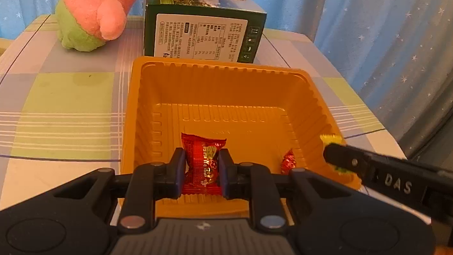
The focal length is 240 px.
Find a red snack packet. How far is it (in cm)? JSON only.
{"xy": [201, 176], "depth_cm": 13.1}
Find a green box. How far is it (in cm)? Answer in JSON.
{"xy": [219, 23], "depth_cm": 37.7}
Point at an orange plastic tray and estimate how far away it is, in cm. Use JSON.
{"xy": [267, 111], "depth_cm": 37.9}
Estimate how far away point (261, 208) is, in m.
0.07
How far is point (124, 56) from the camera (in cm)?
43.3
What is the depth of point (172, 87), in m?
0.34
